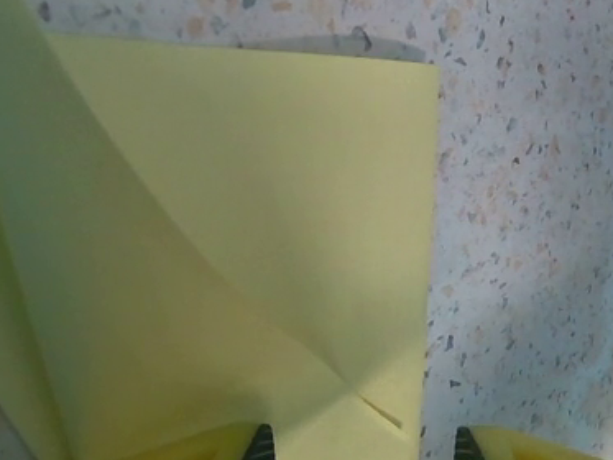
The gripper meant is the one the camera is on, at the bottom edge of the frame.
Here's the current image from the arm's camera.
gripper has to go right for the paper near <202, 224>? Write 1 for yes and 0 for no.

0

